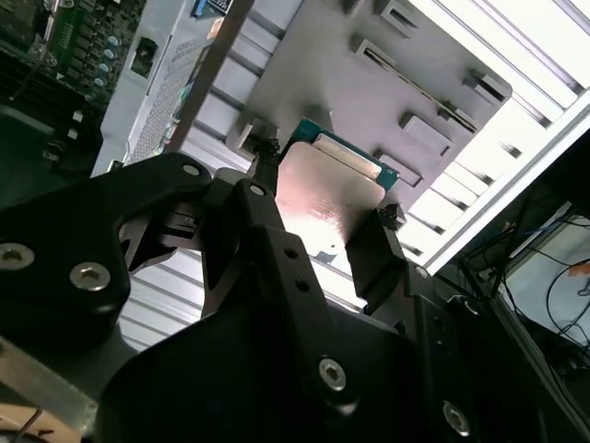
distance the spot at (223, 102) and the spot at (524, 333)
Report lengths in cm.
129.9 cm.
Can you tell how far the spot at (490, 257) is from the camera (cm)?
142.1 cm.
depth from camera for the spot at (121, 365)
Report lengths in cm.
6.2 cm.
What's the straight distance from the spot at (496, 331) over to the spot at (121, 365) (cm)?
9.9 cm.
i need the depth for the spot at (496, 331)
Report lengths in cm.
10.5 cm.
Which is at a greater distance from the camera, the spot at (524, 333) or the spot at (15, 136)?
The spot at (524, 333).
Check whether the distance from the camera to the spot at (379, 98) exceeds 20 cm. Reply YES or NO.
YES.
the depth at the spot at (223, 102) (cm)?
37.2 cm.
